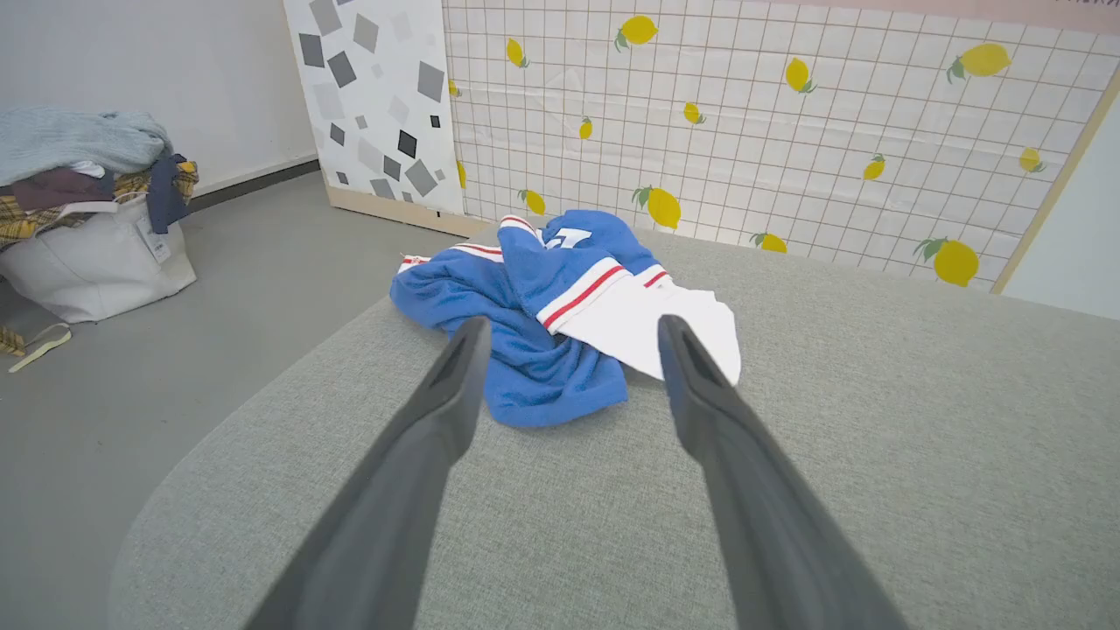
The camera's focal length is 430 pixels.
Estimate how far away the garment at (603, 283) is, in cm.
30.9
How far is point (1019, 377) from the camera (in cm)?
29.0
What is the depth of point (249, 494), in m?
0.237
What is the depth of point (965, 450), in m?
0.237
